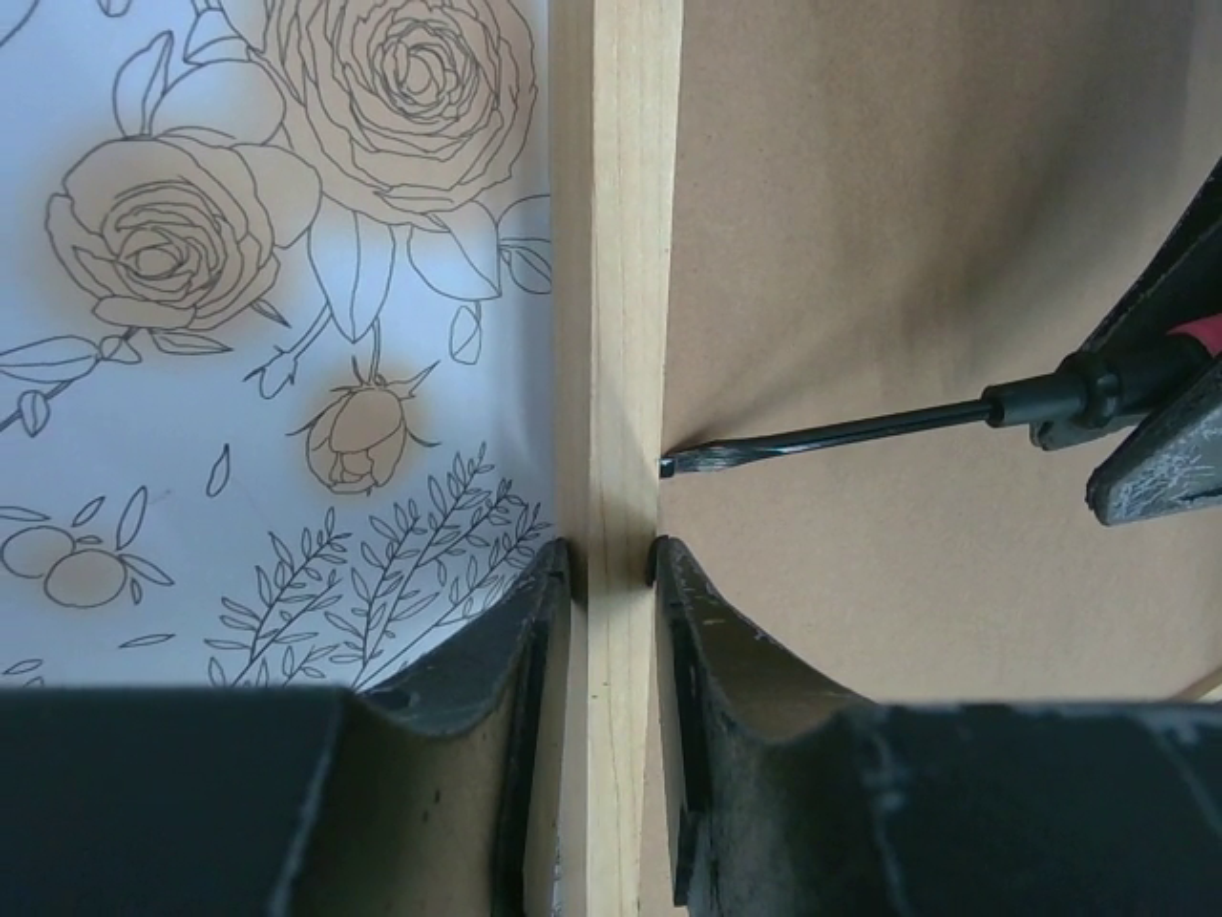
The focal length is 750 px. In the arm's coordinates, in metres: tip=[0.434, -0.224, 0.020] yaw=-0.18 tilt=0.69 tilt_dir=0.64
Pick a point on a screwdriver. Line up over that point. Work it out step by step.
Screwdriver: pixel (1093, 390)
Spot straight below the gripper: (612, 559)
Gap right in the picture ≈ 0.096 m
Gap up in the picture ≈ 0.029 m
Picture right, in the arm's axes = (cos(yaw), sin(yaw)) = (cos(-0.18), sin(-0.18)) = (0.984, -0.179)
Picture up, in the arm's axes = (-sin(yaw), cos(yaw)) = (0.179, 0.984)
Move = gap right × picture right + gap up × picture up = 0.096 × (0.984, -0.179) + 0.029 × (0.179, 0.984) = (0.100, 0.011) m
New position = tip + move = (0.434, -0.224) + (0.100, 0.011) = (0.534, -0.213) m
Length of the move = √(0.100² + 0.011²) = 0.101 m
Already lined up (within 0.02 m)? 0.101 ≥ 0.02, so no
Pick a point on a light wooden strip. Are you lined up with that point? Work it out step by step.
Light wooden strip: pixel (613, 58)
Spot straight below the gripper: (612, 559)
Gap right in the picture ≈ -0.003 m
Gap up in the picture ≈ 0.088 m
Picture right, in the arm's axes = (cos(yaw), sin(yaw)) = (cos(-0.18), sin(-0.18)) = (0.984, -0.179)
Picture up, in the arm's axes = (-sin(yaw), cos(yaw)) = (0.179, 0.984)
Move = gap right × picture right + gap up × picture up = -0.003 × (0.984, -0.179) + 0.088 × (0.179, 0.984) = (0.013, 0.087) m
New position = tip + move = (0.434, -0.224) + (0.013, 0.087) = (0.447, -0.137) m
Length of the move = √(0.013² + 0.087²) = 0.088 m
Lined up (within 0.02 m)? 0.088 ≥ 0.02, so no
